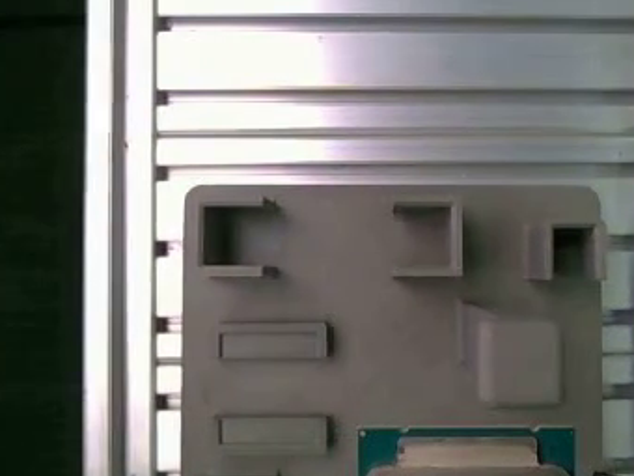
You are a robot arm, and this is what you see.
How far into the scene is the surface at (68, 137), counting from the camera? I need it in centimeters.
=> Approximately 126.3 cm.
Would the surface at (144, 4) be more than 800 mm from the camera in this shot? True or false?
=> False.
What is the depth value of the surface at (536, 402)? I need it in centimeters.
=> Approximately 24.0 cm.
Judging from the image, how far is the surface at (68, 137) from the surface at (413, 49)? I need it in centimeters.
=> Approximately 98.1 cm.
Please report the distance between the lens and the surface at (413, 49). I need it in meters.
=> Approximately 0.394 m.
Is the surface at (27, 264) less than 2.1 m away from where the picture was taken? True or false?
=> True.
